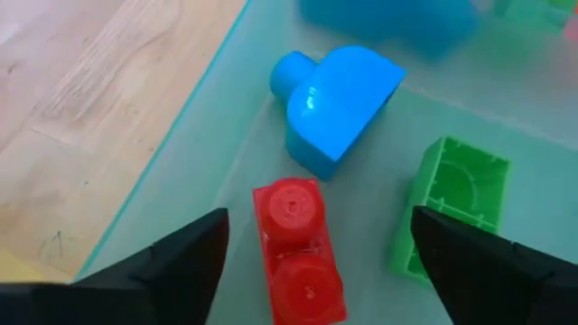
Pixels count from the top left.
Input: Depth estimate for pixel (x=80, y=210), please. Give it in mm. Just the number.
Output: 152
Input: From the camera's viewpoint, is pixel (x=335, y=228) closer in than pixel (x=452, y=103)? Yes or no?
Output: Yes
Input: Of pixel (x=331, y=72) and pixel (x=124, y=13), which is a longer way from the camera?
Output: pixel (x=124, y=13)
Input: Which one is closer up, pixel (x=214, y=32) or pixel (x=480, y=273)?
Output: pixel (x=480, y=273)
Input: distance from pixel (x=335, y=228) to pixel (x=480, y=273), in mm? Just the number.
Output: 85
